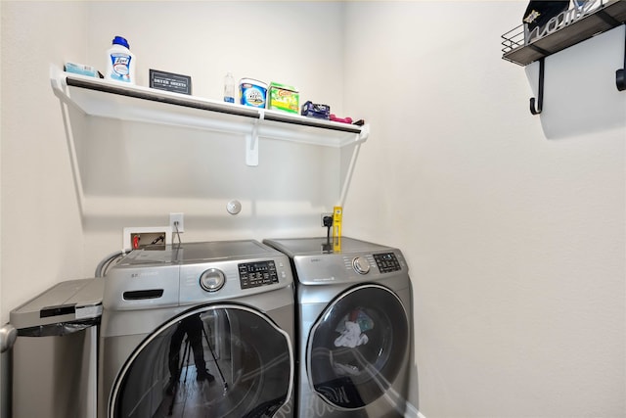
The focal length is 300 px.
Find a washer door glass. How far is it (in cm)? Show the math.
Position in the image: (358, 347)
Endpoints: (332, 404), (384, 288)
Apparent span = √((384 − 332)² + (404 − 288)²) = 127 px
Physical span ≈ 52.9 cm
Depth = focal length × physical span / apparent span = 300 × 52.9 / 127 = 125.0 cm
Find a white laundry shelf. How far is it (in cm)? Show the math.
Position in the image: (200, 113)
Endpoints: (53, 89), (364, 139)
Apparent span = √((364 − 53)² + (139 − 89)²) = 315 px
Physical span ≈ 150.4 cm
Depth = focal length × physical span / apparent span = 300 × 150.4 / 315 = 143.2 cm
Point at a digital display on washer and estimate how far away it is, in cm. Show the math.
Position in the image: (257, 274)
Endpoints: (239, 276), (276, 272)
Apparent span = √((276 − 239)² + (276 − 272)²) = 37 px
Physical span ≈ 13.5 cm
Depth = focal length × physical span / apparent span = 300 × 13.5 / 37 = 109.5 cm
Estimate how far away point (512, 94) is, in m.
0.994
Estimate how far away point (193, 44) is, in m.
1.591
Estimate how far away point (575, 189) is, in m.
0.856
